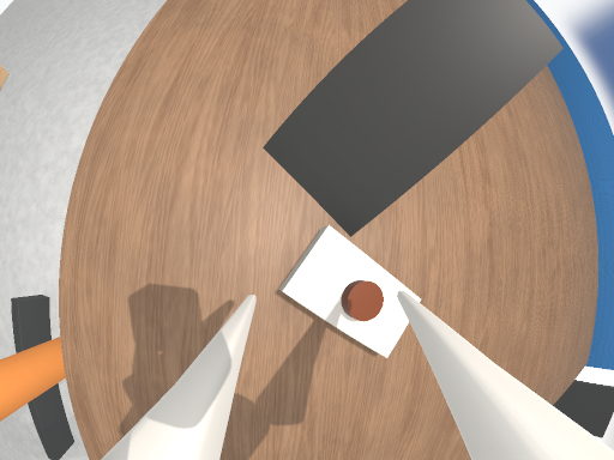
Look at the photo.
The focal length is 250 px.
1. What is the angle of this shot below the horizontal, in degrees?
74
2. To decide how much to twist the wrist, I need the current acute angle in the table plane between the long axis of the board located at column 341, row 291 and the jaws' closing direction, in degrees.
36
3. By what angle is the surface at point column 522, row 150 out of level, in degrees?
0
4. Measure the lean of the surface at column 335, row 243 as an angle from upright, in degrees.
90
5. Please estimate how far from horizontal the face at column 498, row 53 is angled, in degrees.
45
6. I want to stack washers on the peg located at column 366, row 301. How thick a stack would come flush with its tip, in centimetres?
1.0
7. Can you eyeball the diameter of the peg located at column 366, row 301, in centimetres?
2.5
